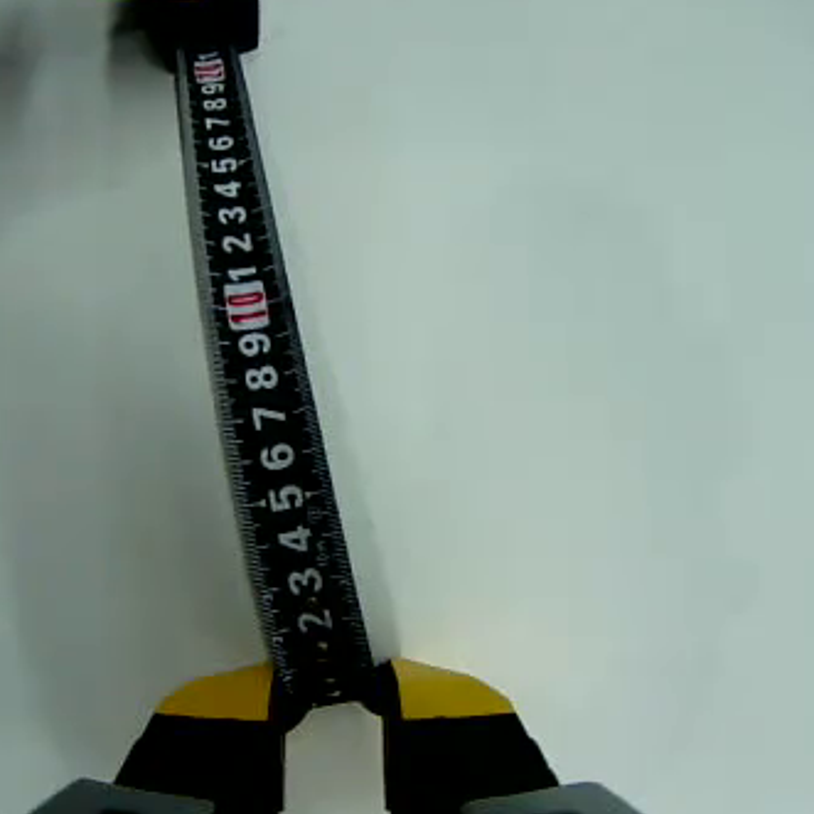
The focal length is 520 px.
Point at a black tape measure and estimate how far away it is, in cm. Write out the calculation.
Pixel: (286, 505)
Endpoints: (214, 386), (305, 366)
Apparent size = √((305 − 214)² + (386 − 366)²) = 93 px
True size ≈ 2.3 cm
Distance = focal length × true size / apparent size = 520 × 2.3 / 93 = 12.9 cm
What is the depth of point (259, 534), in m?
0.116
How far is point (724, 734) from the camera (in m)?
0.113
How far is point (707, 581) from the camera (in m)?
0.123
